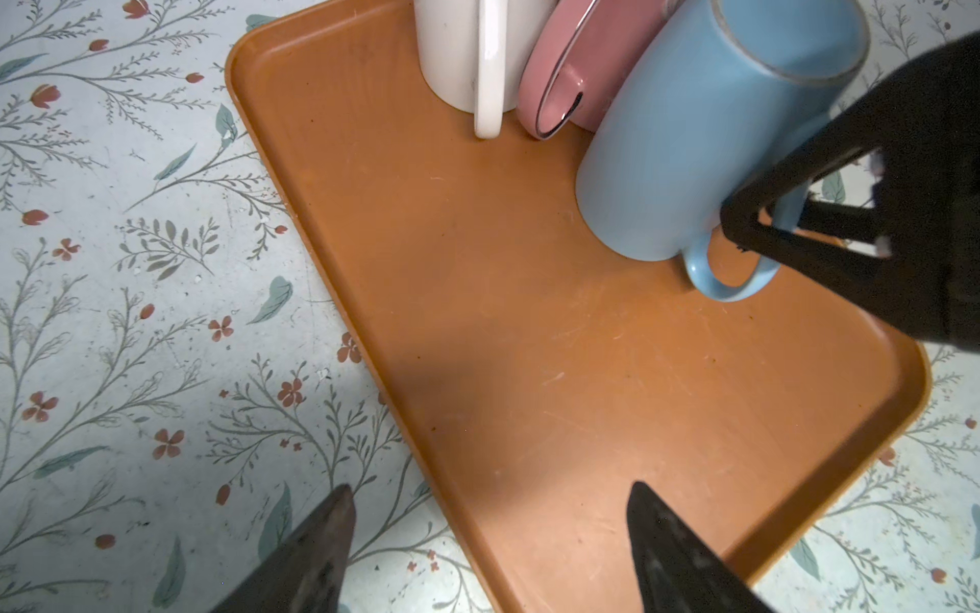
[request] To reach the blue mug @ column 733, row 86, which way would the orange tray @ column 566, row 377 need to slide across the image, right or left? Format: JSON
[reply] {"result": "right"}
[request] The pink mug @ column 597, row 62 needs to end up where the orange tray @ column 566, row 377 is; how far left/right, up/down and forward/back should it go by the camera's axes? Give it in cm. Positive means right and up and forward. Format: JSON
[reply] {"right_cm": -1.5, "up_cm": -15.4, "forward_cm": 0.6}
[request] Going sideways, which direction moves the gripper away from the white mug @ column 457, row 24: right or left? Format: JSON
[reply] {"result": "right"}
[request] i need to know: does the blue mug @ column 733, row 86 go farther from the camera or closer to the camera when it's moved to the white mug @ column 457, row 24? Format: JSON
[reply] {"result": "farther"}
